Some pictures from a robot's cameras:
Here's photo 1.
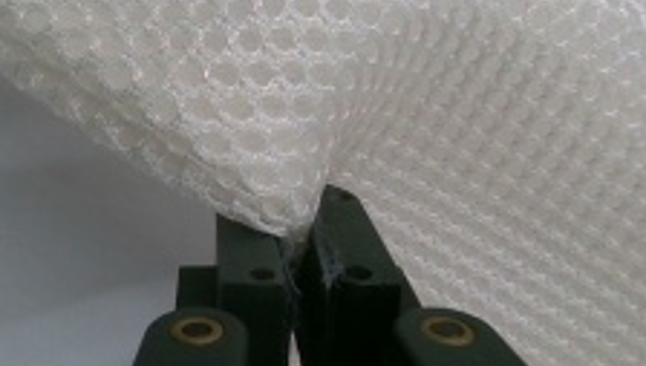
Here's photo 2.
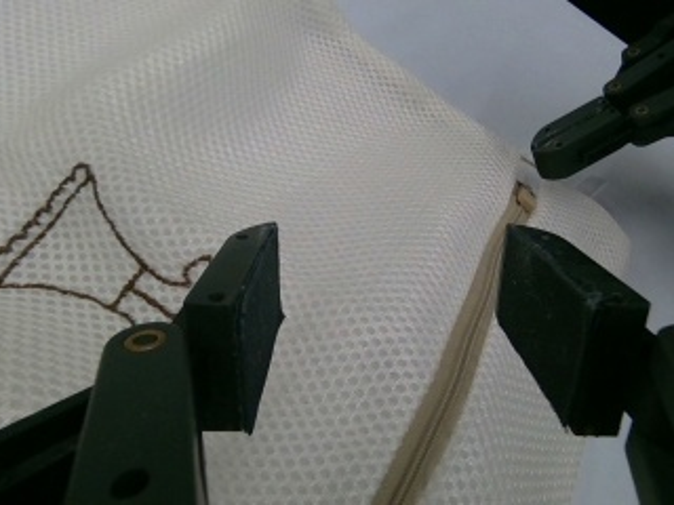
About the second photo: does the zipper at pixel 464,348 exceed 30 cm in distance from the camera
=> no
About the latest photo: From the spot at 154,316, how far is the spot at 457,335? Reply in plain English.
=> The estimated distance from the spot at 457,335 to the spot at 154,316 is 11.7 cm.
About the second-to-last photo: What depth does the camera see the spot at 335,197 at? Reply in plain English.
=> The spot at 335,197 sits 12.2 cm from the camera.
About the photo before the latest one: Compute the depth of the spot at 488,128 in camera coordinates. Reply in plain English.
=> From the lens, the spot at 488,128 is about 14.8 cm away.
